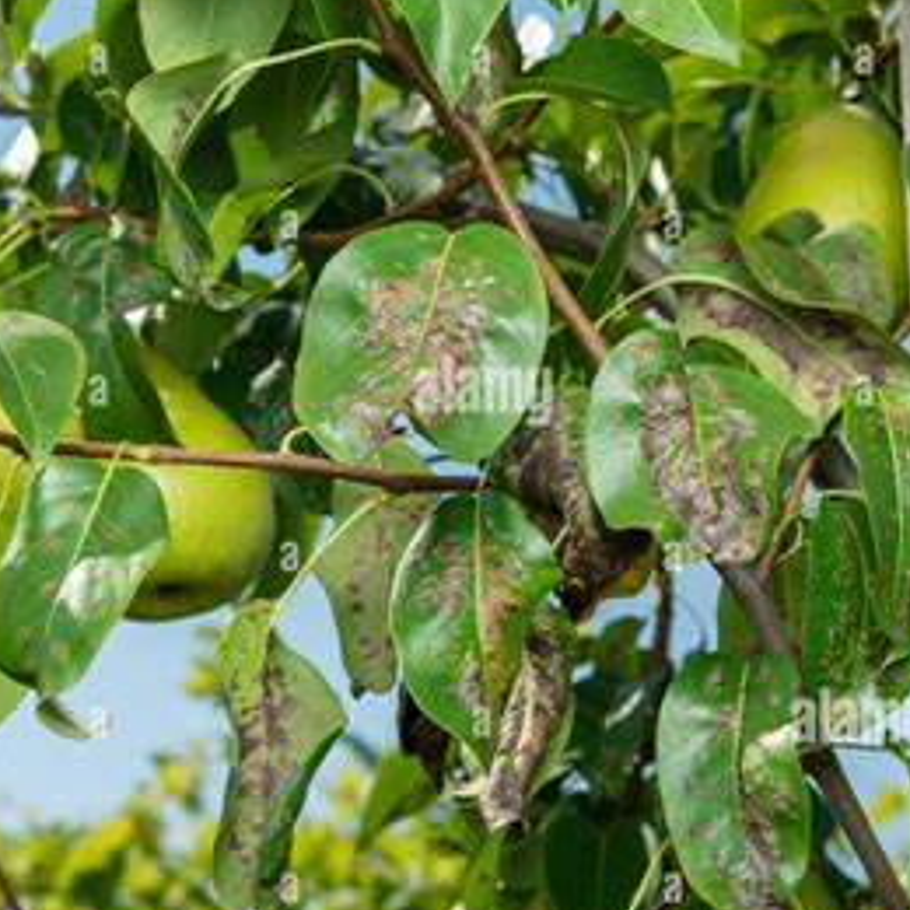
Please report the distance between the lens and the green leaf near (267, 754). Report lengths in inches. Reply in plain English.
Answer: I'd say 36.3 inches.
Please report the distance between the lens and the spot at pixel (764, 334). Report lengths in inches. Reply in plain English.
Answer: I'd say 37.8 inches.
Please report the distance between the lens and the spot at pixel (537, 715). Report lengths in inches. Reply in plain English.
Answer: I'd say 34.9 inches.
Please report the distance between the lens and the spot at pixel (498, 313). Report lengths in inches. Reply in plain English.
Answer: I'd say 34.6 inches.
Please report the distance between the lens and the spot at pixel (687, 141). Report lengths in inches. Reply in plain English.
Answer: I'd say 49.7 inches.
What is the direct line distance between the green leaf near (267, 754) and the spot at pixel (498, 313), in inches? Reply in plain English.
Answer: Estimated: 5.4 inches.
